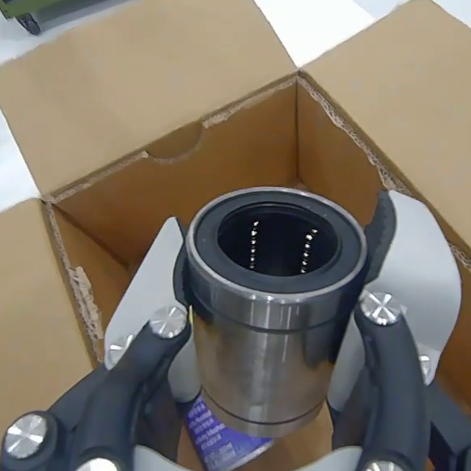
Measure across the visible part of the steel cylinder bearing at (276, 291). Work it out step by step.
Actual size ≈ 8.0 cm
Edges: (276, 187), (276, 437)
Apparent size = 437 − 187 = 250 px
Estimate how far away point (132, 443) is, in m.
0.067
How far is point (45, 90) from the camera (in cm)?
30.9
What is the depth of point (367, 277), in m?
0.095
